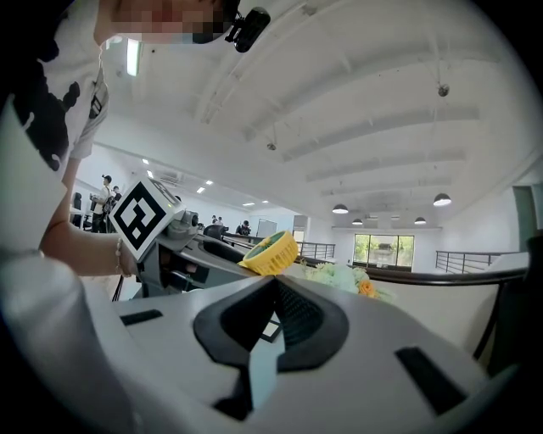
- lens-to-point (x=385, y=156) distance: 9.6 ft
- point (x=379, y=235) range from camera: 16.2 ft
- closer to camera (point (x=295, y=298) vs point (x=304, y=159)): point (x=295, y=298)
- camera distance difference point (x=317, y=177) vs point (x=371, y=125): 7.7 ft
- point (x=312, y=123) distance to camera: 8.5 ft
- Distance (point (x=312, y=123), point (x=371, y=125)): 4.6 ft
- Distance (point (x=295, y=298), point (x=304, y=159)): 14.3 ft
